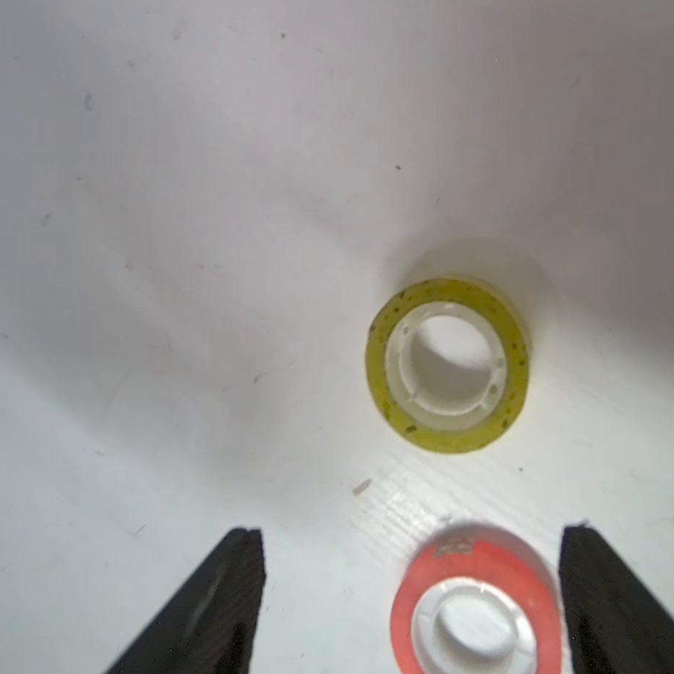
Q1. What does the speckled yellow roll at (451, 297) measure across (m)? Just the number.
A1. 0.047

